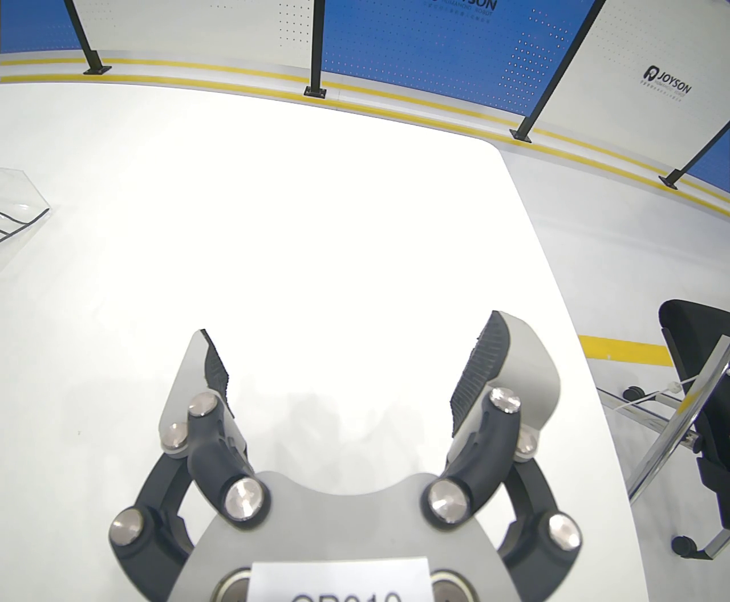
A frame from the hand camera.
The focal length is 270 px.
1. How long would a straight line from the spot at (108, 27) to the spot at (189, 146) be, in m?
2.058 m.
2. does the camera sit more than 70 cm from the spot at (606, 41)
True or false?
True.
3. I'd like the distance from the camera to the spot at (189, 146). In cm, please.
30.9 cm.
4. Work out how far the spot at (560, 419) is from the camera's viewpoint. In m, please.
0.199 m.
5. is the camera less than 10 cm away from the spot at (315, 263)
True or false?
False.
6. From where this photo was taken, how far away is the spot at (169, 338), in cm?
19.1 cm.
